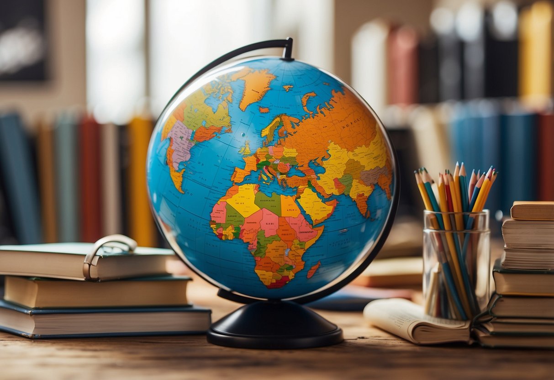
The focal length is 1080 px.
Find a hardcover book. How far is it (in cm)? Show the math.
Location: (97, 292)
Edge pixels: (4, 293), (185, 292)
Size in pixels = √((185 − 4)² + (293 − 292)²) = 181 px
Physical size ≈ 21.4 cm
Distance from the camera = focal length × physical size / size in pixels = 1080 × 21.4 / 181 = 127.7 cm
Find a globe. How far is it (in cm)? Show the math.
Location: (271, 178)
Edge pixels: (158, 121), (384, 236)
Size in pixels = √((384 − 158)² + (236 − 121)²) = 254 px
Physical size ≈ 28.0 cm
Distance from the camera = focal length × physical size / size in pixels = 1080 × 28.0 / 254 = 119.1 cm
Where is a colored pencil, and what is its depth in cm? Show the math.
Location: (454, 234)
Edge pixels: (451, 316), (457, 162)
Size in pixels = √((457 − 451)² + (316 − 162)²) = 154 px
Physical size ≈ 18.2 cm
Distance from the camera = focal length × physical size / size in pixels = 1080 × 18.2 / 154 = 127.6 cm
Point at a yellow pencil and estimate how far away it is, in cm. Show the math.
Location: (452, 249)
Edge pixels: (440, 174), (466, 314)
Size in pixels = √((466 − 440)² + (314 − 174)²) = 142 px
Physical size ≈ 16.8 cm
Distance from the camera = focal length × physical size / size in pixels = 1080 × 16.8 / 142 = 127.8 cm
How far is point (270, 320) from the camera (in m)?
1.225
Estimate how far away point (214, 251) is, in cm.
119.6
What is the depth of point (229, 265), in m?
1.198
